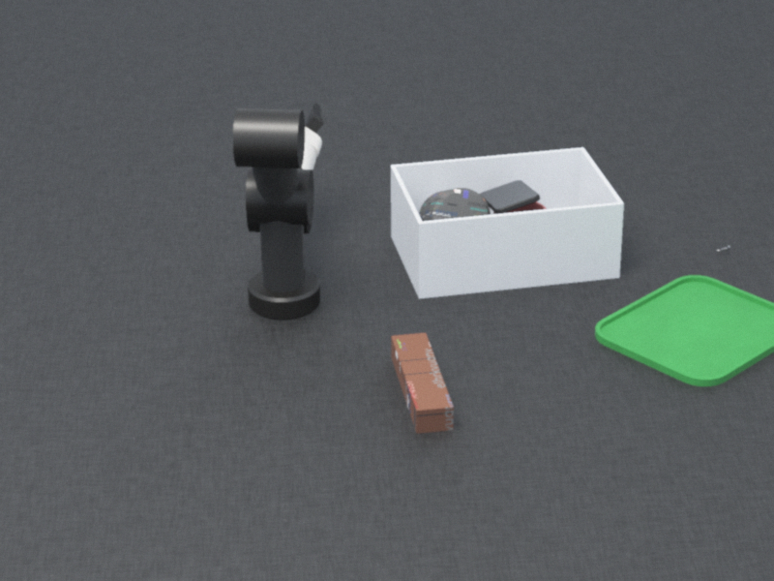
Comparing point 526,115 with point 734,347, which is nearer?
point 734,347

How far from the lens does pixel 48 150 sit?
10.227ft

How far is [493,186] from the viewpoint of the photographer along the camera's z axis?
2.81m

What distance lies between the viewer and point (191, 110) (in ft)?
10.70

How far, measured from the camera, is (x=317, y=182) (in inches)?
118.02

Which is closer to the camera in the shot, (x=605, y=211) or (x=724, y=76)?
(x=605, y=211)

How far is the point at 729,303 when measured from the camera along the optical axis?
103.36 inches

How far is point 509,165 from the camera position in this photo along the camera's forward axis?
280.0cm

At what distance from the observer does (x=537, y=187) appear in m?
2.83

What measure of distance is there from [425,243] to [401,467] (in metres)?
0.44

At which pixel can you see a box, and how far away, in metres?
(422, 383), 2.379 metres

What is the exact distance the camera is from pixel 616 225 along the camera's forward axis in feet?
8.73

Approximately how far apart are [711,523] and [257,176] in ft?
2.52

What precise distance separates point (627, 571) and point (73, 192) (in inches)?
50.05

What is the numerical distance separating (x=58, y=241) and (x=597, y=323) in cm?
84.3

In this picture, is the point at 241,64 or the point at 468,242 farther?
the point at 241,64

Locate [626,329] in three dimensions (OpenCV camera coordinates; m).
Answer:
(0.332, 0.054, 2.562)

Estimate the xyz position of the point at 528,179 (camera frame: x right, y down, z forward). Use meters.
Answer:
(0.216, -0.169, 2.819)
